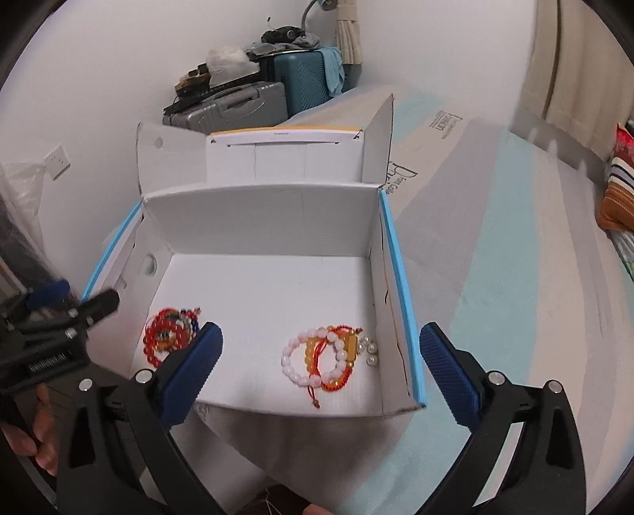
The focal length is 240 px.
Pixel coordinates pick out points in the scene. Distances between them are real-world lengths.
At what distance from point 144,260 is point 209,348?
0.296 metres

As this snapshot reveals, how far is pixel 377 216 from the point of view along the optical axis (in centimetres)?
28.5

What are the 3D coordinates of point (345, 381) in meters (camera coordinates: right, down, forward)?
(0.023, 0.132, 0.239)

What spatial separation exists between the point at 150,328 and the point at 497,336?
18.73 inches

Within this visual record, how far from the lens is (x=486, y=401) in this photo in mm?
56

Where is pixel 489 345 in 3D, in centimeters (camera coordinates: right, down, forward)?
(22.1, 11.6, 25.6)

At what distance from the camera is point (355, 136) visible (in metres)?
0.457

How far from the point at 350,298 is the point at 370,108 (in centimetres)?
82.6

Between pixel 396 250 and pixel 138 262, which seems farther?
pixel 138 262

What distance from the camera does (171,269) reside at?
345 millimetres

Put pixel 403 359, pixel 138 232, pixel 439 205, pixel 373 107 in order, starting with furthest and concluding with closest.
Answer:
pixel 373 107 → pixel 439 205 → pixel 138 232 → pixel 403 359

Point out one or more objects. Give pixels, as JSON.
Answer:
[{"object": "pink-and-orange bracelets", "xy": [321, 356]}]

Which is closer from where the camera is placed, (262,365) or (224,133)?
(262,365)

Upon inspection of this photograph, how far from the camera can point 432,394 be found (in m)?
0.226

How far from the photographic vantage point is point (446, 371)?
0.264 feet

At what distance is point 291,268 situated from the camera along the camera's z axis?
0.345m

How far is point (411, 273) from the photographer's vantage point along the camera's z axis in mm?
336

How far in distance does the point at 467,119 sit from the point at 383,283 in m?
0.991
